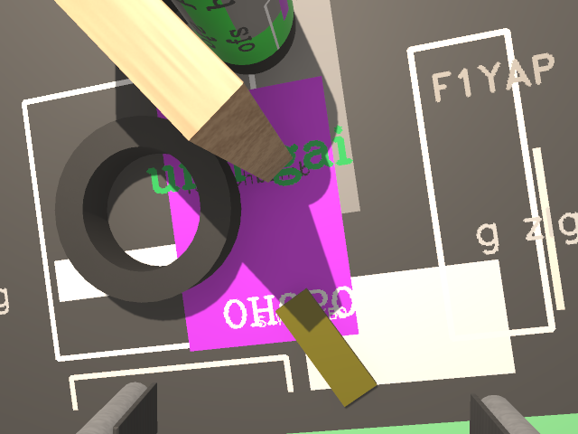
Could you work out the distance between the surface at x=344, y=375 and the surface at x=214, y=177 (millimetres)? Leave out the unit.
146

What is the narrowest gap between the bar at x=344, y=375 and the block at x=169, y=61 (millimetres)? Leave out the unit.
72

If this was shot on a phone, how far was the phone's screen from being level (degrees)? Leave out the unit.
7

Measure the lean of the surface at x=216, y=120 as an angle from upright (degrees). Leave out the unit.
0

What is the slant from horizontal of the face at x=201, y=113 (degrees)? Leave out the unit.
0

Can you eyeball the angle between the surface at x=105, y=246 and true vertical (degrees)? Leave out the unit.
0

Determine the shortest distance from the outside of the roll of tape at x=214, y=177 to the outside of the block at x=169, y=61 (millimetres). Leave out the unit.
9

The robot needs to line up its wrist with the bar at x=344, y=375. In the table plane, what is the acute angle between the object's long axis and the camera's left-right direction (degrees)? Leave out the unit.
53

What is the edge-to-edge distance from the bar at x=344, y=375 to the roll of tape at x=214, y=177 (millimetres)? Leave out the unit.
46

